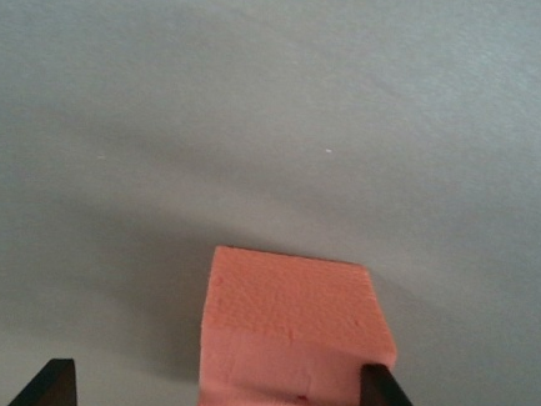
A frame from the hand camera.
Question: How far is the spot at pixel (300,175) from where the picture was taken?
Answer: 18 cm

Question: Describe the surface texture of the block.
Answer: The block has a slightly rough, foam-like surface with small dents and pits.

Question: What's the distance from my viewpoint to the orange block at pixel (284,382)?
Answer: 14 cm

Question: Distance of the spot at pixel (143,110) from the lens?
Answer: 17 cm

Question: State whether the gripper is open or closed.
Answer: The gripper is open, with its two dark fingertips spread well apart.

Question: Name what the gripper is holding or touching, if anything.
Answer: Not gripping anything; right finger against or overlapping the orange block

